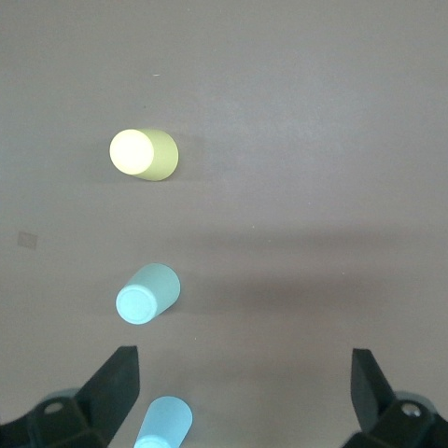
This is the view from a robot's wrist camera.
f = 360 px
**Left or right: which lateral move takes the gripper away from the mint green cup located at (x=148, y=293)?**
Right.

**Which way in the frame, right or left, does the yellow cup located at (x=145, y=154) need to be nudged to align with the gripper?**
Right.

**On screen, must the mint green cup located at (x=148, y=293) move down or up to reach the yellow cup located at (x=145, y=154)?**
Up.

